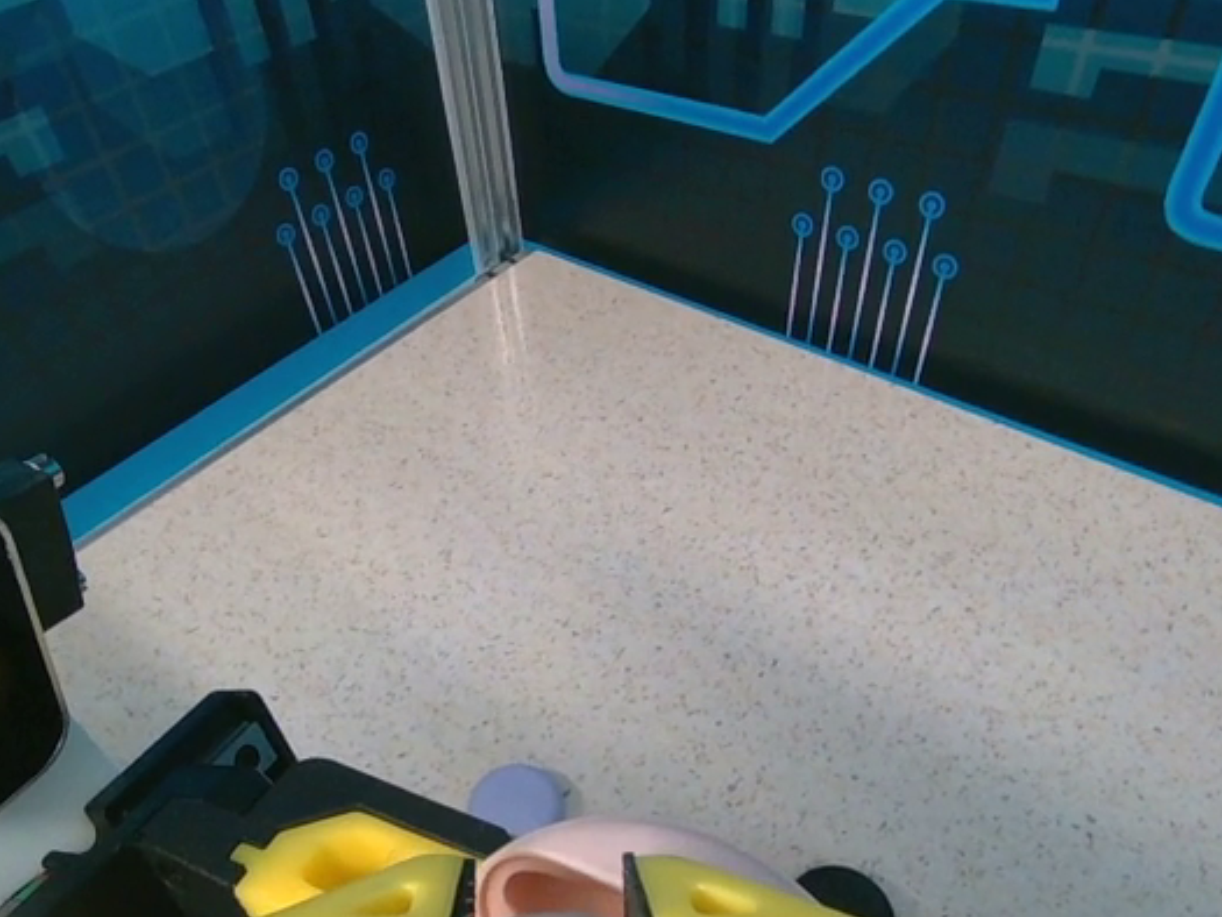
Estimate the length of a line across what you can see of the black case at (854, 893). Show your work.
Physical size ≈ 4.0 cm
Opposite edges: (804, 873), (892, 908)
Size in pixels = √((892 - 804)² + (908 - 873)²) = 95 px
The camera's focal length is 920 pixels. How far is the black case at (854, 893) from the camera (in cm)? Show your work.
Depth = focal length · physical size / size in pixels = 920 · 4.0 / 95 = 38.7 cm
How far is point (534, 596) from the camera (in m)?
0.572
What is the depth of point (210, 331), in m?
0.739
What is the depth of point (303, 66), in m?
0.696
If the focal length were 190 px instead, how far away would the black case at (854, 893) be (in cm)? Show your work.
Depth = focal length · physical size / size in pixels = 190 · 4.0 / 95 = 8.0 cm
